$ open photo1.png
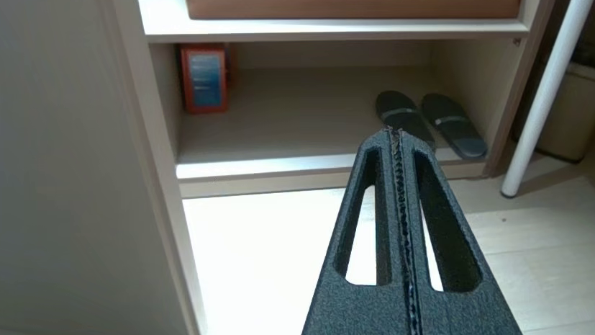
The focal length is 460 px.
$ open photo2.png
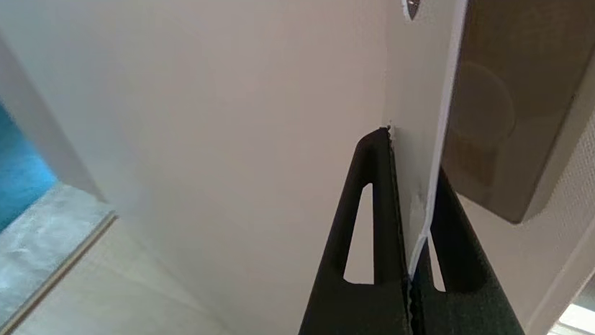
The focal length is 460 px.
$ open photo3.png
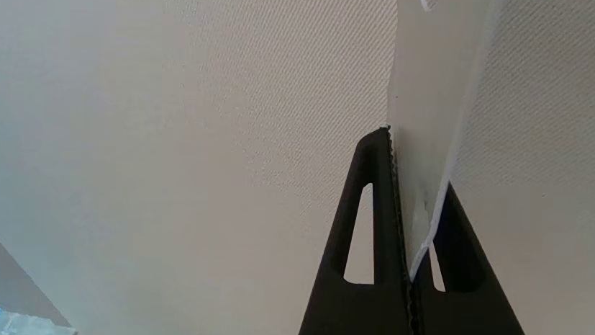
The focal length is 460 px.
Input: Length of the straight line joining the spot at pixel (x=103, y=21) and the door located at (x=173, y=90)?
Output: 2 inches
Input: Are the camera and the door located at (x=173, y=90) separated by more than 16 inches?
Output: no
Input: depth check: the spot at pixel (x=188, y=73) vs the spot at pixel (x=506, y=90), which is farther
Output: the spot at pixel (x=188, y=73)
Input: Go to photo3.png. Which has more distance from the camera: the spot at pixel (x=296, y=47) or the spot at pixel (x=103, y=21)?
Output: the spot at pixel (x=103, y=21)
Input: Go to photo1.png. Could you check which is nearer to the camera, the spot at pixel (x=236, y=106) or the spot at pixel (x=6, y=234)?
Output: the spot at pixel (x=6, y=234)
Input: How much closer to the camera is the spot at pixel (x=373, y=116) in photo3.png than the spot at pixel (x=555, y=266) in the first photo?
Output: 31 inches
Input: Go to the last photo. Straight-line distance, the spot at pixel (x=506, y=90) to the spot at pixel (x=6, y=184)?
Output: 24 inches
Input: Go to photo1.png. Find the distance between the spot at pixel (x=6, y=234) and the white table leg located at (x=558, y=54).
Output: 41 inches
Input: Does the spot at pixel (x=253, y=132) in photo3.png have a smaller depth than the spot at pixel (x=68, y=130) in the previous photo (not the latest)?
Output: yes
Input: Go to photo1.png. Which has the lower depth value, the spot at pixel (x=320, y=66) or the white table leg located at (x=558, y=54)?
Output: the white table leg located at (x=558, y=54)
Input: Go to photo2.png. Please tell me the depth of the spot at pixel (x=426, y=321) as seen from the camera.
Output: 3 inches
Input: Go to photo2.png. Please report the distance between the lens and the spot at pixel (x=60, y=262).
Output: 48 inches
